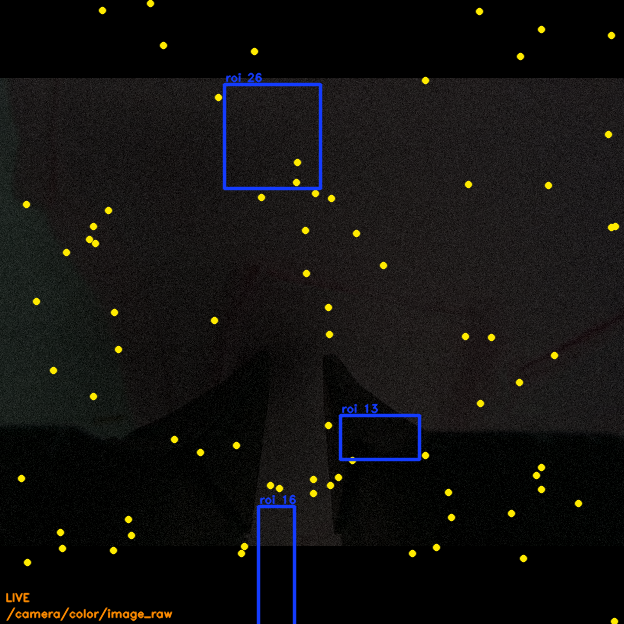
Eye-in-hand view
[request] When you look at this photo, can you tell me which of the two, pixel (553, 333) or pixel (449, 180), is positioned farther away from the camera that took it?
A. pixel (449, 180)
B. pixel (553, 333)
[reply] B
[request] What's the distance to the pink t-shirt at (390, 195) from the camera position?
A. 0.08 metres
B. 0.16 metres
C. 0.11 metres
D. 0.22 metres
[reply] B
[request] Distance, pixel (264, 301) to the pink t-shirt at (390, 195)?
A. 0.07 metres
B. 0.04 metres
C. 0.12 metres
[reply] A
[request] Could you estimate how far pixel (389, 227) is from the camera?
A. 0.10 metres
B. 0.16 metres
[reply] B
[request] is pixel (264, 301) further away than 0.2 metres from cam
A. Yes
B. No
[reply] B
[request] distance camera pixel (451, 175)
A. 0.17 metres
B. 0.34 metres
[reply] A
